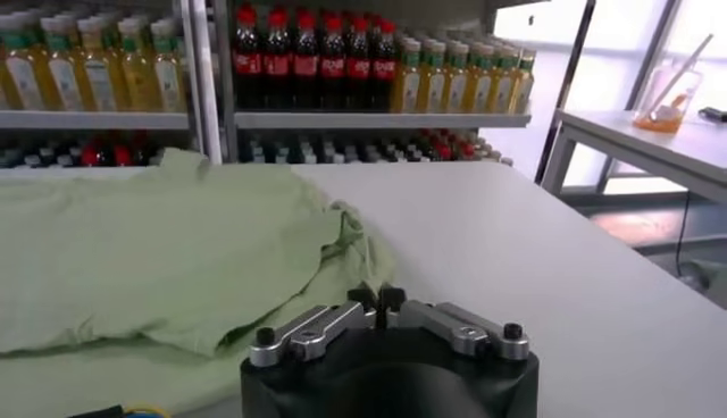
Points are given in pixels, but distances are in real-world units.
The Euclidean distance from pixel (x=473, y=184) to pixel (x=406, y=235) measures 17.3 cm.
In camera coordinates, pixel (x=251, y=27) has a depth of 89.9 cm.
The scene depth at pixel (x=473, y=184) is 50.8 cm.
Measured in 3D, the distance from pixel (x=155, y=72) to pixel (x=251, y=27) is 25.4 cm.
Pixel (x=155, y=72) sits 89.3 cm from the camera.
The 3D distance between pixel (x=266, y=110) and pixel (x=55, y=258) comes to 73.4 cm.
Between pixel (x=55, y=258) and pixel (x=588, y=187), the nearer to the camera turns out to be pixel (x=55, y=258).
The distance from the camera to pixel (x=266, y=110) is 97.8 cm.
